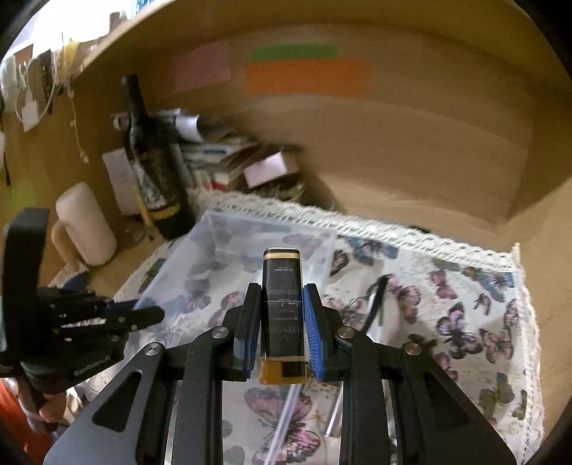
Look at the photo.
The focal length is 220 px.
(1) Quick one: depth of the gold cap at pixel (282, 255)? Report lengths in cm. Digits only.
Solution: 12.6
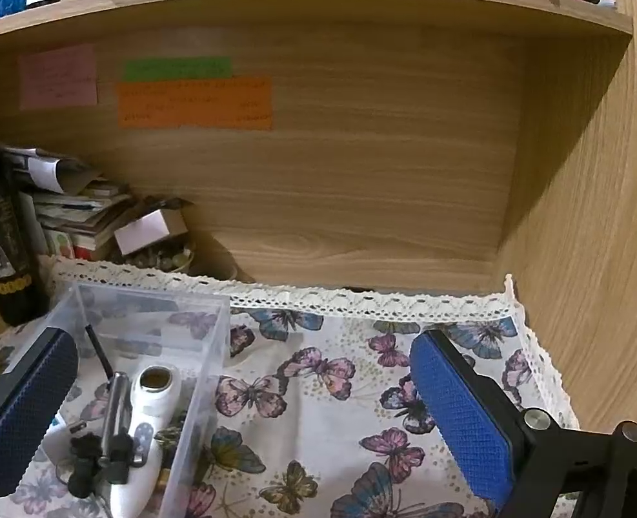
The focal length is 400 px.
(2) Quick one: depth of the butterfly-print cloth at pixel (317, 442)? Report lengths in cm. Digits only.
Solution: 30.8
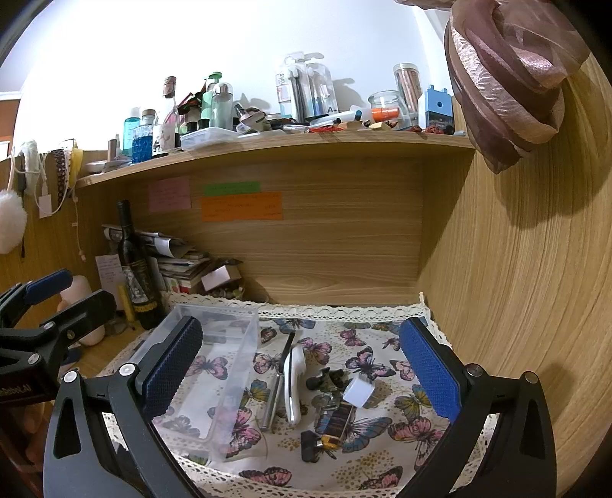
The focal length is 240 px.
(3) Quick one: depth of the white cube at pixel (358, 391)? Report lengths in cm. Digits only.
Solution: 25.8
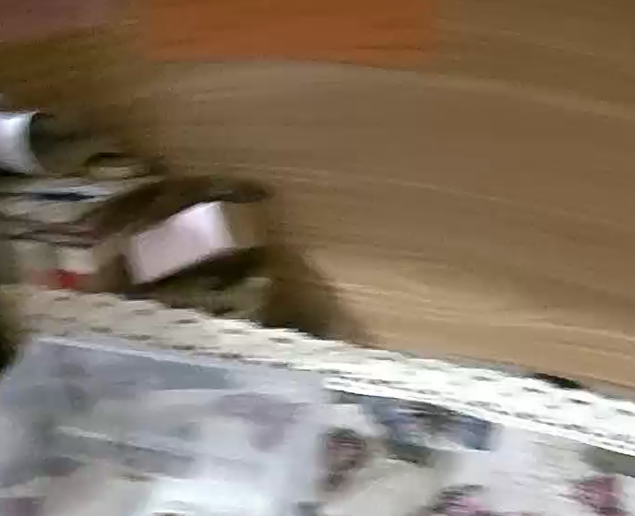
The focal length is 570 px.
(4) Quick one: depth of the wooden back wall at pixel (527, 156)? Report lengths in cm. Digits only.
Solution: 35.8
